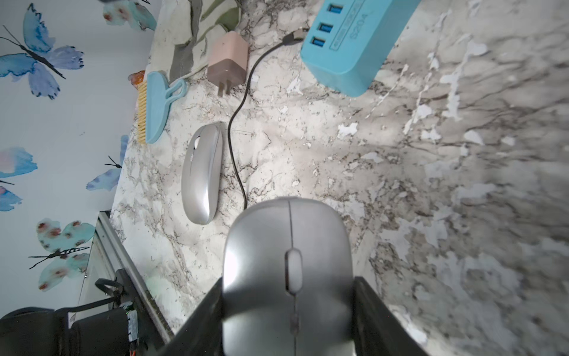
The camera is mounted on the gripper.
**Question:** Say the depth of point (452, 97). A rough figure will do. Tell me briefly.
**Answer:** Along the camera's viewing axis, point (452, 97) is 12cm out.

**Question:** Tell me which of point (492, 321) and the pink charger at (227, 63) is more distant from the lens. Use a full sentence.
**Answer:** In this photo, of point (492, 321) and the pink charger at (227, 63), the more distant one is the pink charger at (227, 63).

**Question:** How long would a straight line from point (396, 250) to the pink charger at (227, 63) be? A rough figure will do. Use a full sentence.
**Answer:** Going straight from point (396, 250) to the pink charger at (227, 63) covers 22cm.

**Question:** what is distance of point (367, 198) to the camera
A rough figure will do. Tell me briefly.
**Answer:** From the viewpoint of this photo, point (367, 198) is 14cm away.

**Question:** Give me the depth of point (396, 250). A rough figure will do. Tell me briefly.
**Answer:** The estimated depth of point (396, 250) from the camera is 12cm.

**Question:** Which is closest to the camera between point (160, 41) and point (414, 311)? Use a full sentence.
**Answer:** Comparing point (160, 41) and point (414, 311), the smaller distance from the camera belongs to point (414, 311).

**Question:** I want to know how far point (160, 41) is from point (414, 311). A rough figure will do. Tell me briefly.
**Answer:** The straight-line distance between point (160, 41) and point (414, 311) is 52cm.

